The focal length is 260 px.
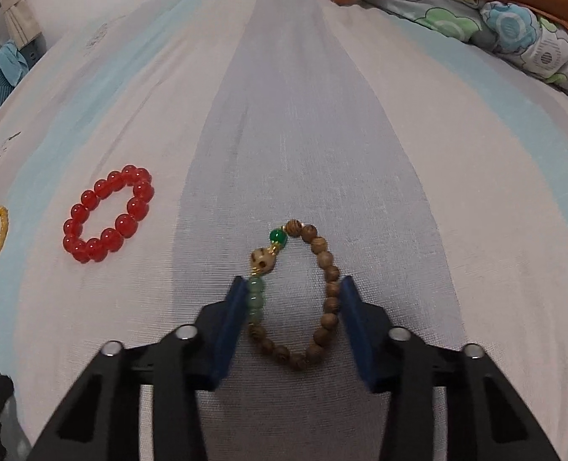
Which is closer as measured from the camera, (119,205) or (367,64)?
(119,205)

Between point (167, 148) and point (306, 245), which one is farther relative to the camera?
point (167, 148)

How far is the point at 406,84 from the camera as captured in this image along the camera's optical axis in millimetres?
212

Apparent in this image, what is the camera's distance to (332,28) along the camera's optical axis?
1.035ft

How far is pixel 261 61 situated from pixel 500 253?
0.291 meters

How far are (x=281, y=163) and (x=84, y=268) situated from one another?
14.8 centimetres

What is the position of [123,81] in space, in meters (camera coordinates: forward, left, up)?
(0.271, 0.231, 0.206)

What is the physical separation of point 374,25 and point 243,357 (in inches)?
20.03

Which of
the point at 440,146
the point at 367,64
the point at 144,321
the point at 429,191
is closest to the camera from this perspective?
the point at 144,321

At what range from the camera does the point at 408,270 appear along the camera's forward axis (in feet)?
0.392

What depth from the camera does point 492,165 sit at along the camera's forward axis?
15.1 centimetres

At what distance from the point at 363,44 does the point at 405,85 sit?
0.124 metres

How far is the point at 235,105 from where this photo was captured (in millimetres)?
200

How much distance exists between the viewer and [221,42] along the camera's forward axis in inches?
11.88

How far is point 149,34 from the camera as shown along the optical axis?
38.8 cm

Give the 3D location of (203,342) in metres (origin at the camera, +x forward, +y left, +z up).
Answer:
(0.075, 0.026, -0.036)

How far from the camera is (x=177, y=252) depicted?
0.438 feet
